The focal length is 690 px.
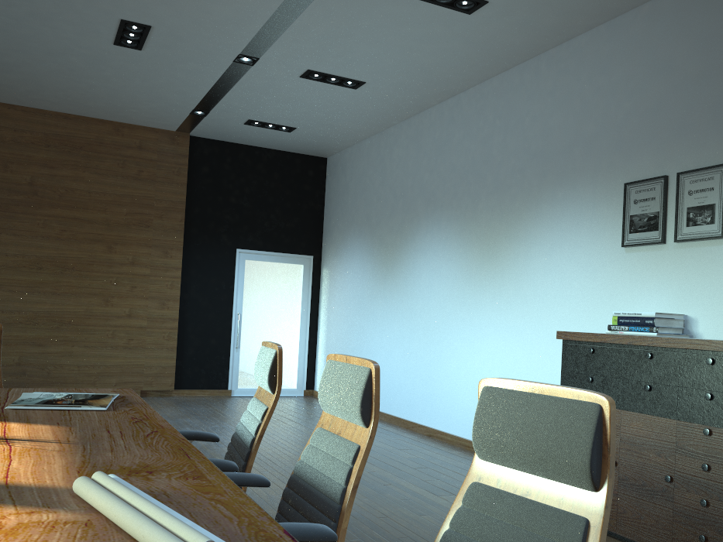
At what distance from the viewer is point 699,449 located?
11.7ft

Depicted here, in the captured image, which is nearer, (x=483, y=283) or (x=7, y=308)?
(x=483, y=283)

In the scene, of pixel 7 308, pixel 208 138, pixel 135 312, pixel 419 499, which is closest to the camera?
pixel 419 499

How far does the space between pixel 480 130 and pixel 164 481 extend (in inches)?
230

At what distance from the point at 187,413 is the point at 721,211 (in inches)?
243

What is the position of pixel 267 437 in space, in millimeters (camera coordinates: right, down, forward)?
(-939, 1672, 6830)

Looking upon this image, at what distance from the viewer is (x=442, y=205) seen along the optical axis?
7.56 m

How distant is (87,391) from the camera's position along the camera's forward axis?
3.54 m

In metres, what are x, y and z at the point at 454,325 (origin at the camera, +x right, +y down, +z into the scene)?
(0.97, 0.57, 7.15)

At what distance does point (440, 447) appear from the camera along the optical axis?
22.1ft

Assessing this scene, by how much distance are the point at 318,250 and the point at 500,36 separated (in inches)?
212

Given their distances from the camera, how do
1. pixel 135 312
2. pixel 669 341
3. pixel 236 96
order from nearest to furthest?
pixel 669 341
pixel 236 96
pixel 135 312

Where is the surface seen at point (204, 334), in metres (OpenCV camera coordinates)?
(-2.25, 0.91, 9.87)

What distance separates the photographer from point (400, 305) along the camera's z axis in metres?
8.26

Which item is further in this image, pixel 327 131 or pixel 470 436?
pixel 327 131

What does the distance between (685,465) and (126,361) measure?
24.6ft

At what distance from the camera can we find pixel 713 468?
3497 mm

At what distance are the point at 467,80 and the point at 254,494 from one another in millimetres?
4573

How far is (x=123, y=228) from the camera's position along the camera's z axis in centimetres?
937

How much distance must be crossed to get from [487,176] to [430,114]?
4.89 feet

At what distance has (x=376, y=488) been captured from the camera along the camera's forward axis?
196 inches

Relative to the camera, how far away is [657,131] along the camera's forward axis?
16.3 feet

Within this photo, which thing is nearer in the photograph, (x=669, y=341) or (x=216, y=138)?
(x=669, y=341)
